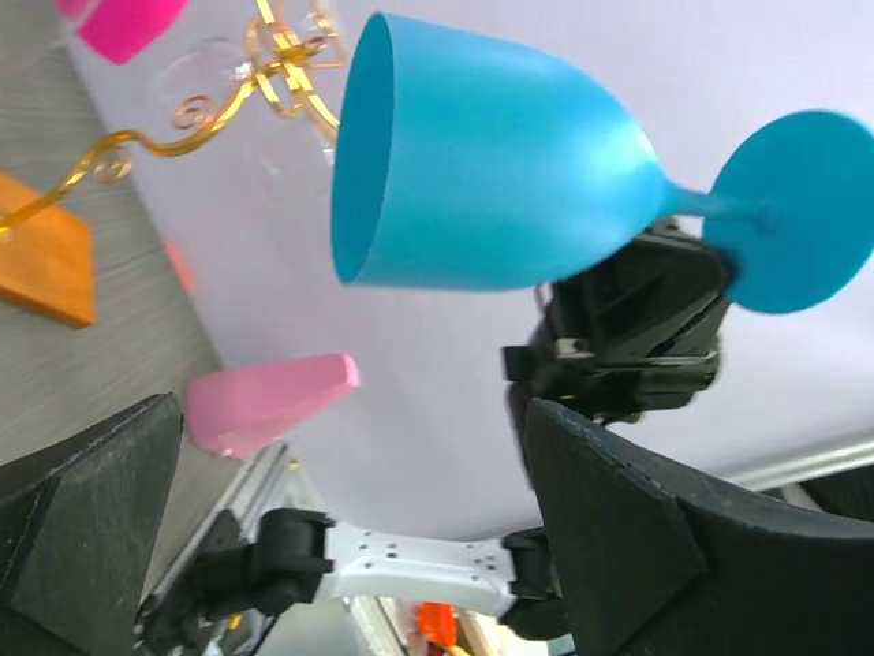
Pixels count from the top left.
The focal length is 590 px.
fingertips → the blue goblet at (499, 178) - 7.3 cm
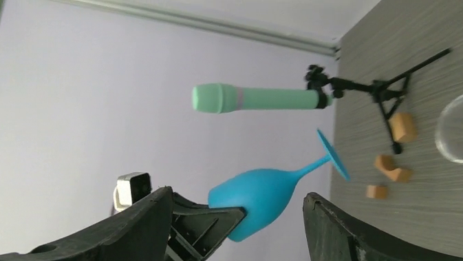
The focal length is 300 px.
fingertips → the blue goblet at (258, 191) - 21.5 cm
